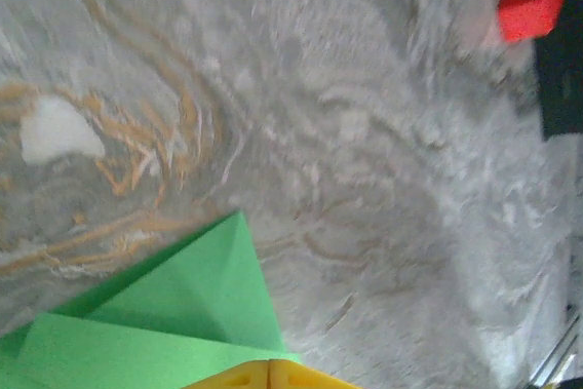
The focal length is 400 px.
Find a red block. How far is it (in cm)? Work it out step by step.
Location: (529, 7)
Edges: (498, 13), (558, 13)
Apparent size = 558 − 498 = 60 px
Physical size ≈ 4.1 cm
Depth = focal length × physical size ÷ apparent size = 400 × 4.1 ÷ 60 = 27.3 cm
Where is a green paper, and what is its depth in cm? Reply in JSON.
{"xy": [144, 364], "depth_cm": 12.9}
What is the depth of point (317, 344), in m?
0.192
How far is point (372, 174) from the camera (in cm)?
20.8
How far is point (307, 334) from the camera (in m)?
0.187
